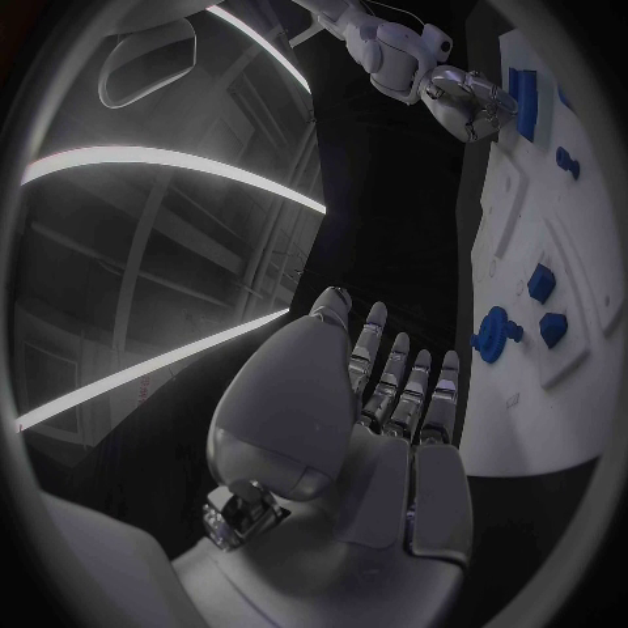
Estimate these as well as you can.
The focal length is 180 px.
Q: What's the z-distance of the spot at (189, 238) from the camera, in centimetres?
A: 179.0
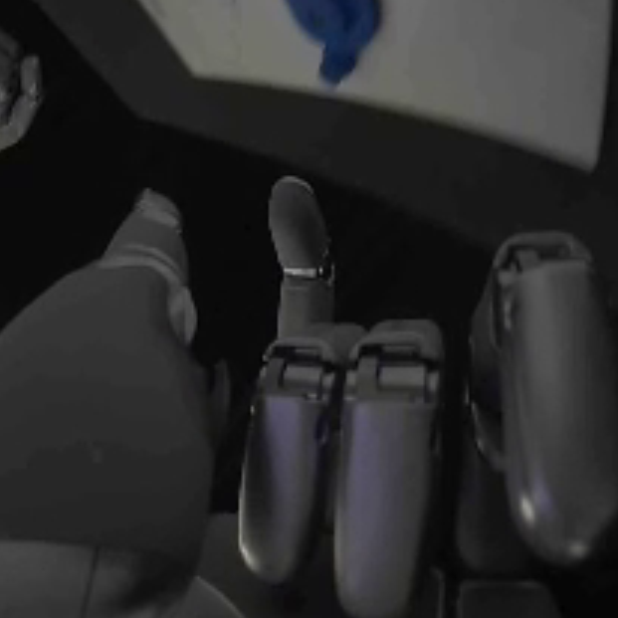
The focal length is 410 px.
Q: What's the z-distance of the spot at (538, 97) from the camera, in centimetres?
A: 17.5
